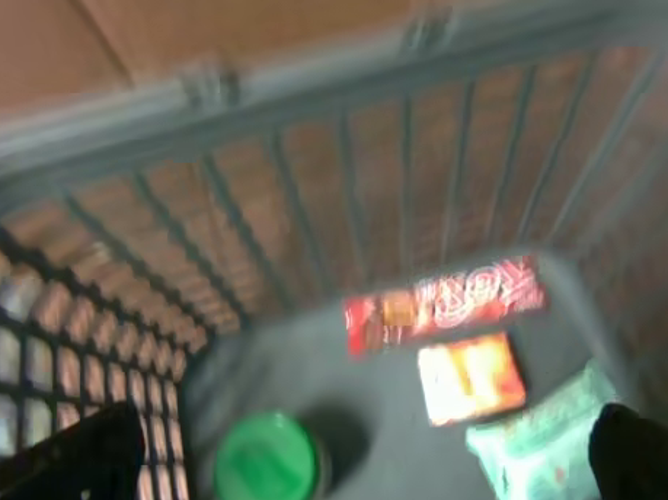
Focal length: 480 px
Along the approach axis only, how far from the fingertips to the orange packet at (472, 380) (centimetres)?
21.7 cm
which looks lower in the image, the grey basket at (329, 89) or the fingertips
the fingertips
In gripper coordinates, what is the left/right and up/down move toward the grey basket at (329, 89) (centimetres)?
left: 1.5 cm, up: 4.7 cm
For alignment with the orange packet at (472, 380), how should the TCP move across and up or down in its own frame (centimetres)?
right: 8.5 cm, down: 17.0 cm
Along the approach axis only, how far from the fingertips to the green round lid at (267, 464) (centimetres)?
14.0 cm
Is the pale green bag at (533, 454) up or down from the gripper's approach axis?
down
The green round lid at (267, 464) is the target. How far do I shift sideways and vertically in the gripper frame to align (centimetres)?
left: 6.0 cm, down: 17.4 cm
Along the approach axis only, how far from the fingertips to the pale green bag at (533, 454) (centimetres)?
17.2 cm
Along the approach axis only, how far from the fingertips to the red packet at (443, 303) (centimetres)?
28.0 cm
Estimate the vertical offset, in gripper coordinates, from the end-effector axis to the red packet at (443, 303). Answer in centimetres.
down: 13.8 cm
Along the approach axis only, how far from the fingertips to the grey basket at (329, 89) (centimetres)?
16.8 cm
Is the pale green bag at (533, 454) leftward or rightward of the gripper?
right
